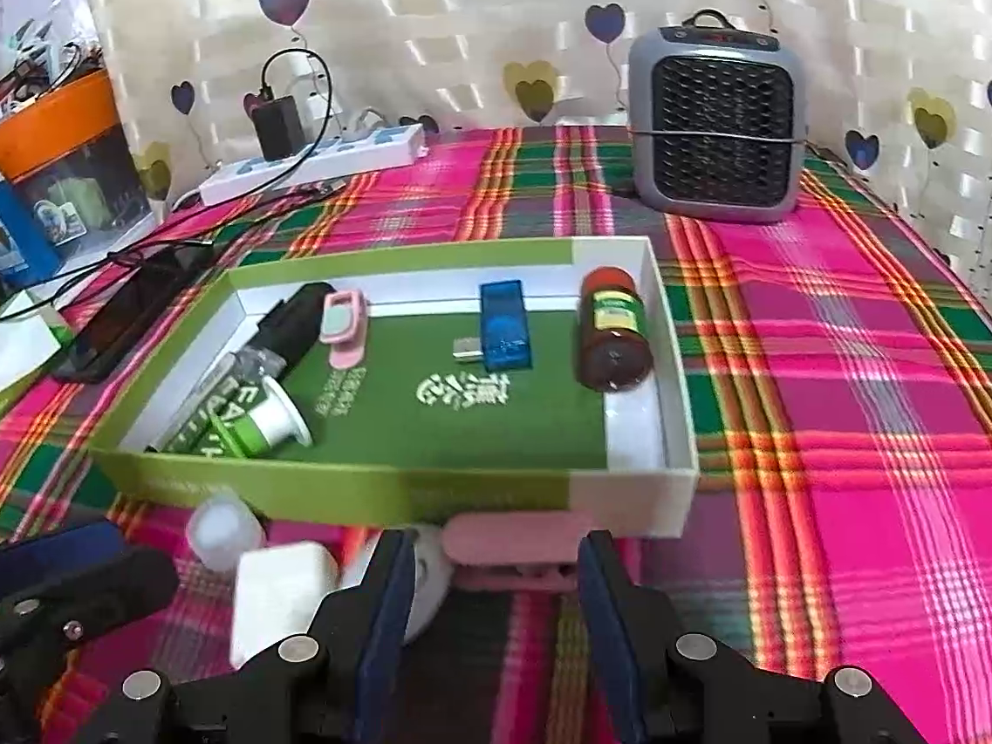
### Would a 13 millimeters slot accommodate the brown bottle widthwise? (yes/no)
No

### Which would the camera see as farther away: the pink clip at (x=346, y=311) or the brown bottle?
pink clip

### what depth is the shallow green-and-white box at
(Unit: millimeters)
153

